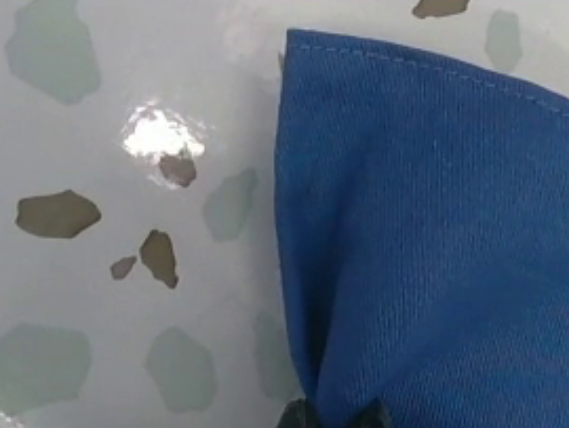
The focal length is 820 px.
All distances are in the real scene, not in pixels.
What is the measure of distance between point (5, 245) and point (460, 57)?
0.087 m

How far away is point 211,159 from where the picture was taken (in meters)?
0.149

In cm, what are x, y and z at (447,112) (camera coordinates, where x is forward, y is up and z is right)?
(14.4, 1.8, 2.9)

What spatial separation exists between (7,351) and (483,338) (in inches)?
3.31

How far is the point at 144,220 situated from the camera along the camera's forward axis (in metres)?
0.149

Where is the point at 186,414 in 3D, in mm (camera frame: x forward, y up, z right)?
(149, -36, -17)

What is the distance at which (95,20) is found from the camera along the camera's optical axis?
148mm

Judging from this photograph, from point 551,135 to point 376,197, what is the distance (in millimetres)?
33

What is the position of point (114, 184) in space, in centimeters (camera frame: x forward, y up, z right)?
(14.9, 0.5, -2.9)

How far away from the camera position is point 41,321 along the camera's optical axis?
5.86 inches

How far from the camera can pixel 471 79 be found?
0.144 meters

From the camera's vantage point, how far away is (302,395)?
0.149 m

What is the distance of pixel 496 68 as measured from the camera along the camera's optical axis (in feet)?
0.490

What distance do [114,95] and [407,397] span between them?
0.074 metres

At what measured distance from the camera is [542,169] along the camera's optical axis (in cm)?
14.3

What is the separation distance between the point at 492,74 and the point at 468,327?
0.045 metres

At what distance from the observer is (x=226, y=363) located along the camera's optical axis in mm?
149
